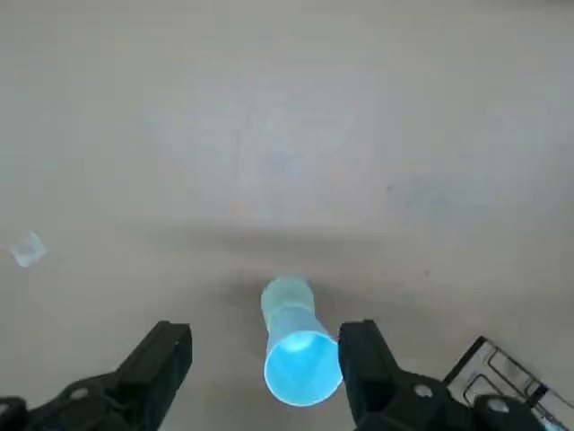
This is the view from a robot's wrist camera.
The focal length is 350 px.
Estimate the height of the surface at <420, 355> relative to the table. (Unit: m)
0.000
